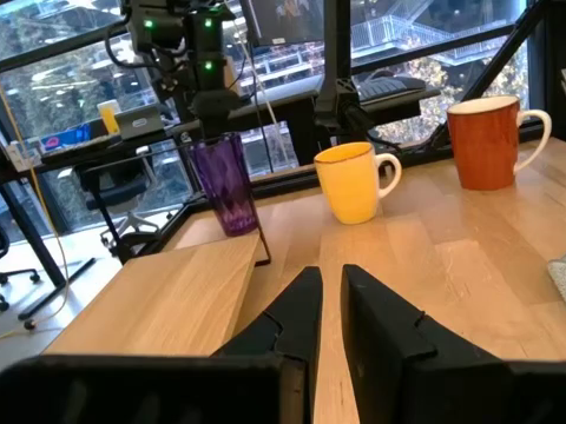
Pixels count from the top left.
what depth is the surface at (533,84) at
Roughly is fine.
26 inches.
Check whether the distance from the camera to the surface at (342,185) exceeds 30 inches.
no
In terms of distance from the camera, does the surface at (377,197) exceed the surface at (87,64)?
no
Give me the depth of the surface at (538,80). Roughly is fine.
Close to 26 inches.
Tell me how far into the scene the surface at (392,311) sits, measured from the camera. Roughly is fine.
3 inches, roughly.
What's the range from the camera to the surface at (241,147)? Roughly is fine.
About 23 inches.
Based on this photo, what's the distance between the surface at (87,64) and the surface at (342,185)? Roughly is fine.
Around 121 inches.
Straight-line distance, the surface at (241,147) to the surface at (392,311)? Roughly is fine.
About 21 inches.
